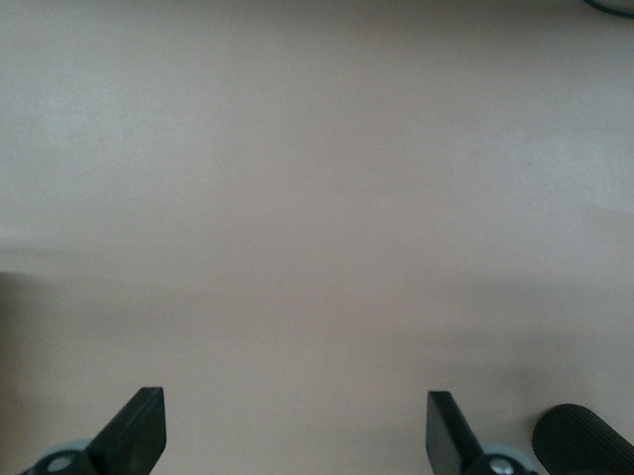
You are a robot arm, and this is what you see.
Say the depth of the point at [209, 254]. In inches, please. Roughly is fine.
22 in
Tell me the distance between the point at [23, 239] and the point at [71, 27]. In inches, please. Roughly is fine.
10 in
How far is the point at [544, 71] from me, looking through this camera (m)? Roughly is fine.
0.52 m
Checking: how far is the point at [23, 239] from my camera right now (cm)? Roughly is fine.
55 cm
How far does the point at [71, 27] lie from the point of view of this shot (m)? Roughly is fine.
0.52 m
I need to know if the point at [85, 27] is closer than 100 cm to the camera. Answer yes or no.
Yes
